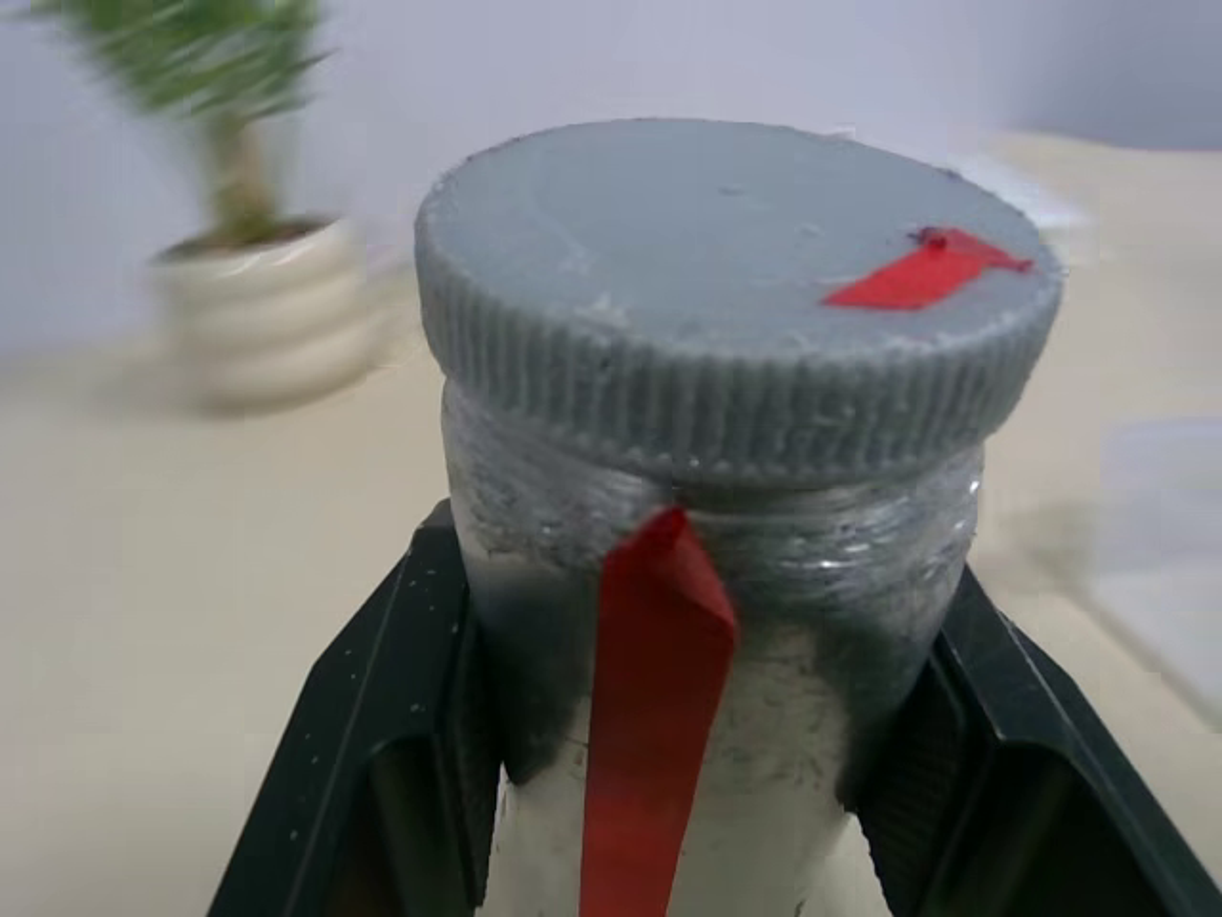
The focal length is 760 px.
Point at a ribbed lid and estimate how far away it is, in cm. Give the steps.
Pixel: (621, 230)
Endpoints: (421, 286), (1052, 318)
Span in the image = sqrt((1052 - 421)**2 + (318 - 286)**2) = 632 px
Physical span ~ 4.7 cm
Depth = focal length * physical span / span in the image = 760 * 4.7 / 632 = 5.7 cm
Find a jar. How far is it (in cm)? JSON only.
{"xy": [728, 237], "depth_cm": 5.8}
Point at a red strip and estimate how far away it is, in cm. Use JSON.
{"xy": [634, 782], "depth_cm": 6.2}
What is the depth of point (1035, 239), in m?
0.06
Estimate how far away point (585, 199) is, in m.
0.06
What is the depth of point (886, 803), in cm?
7.0
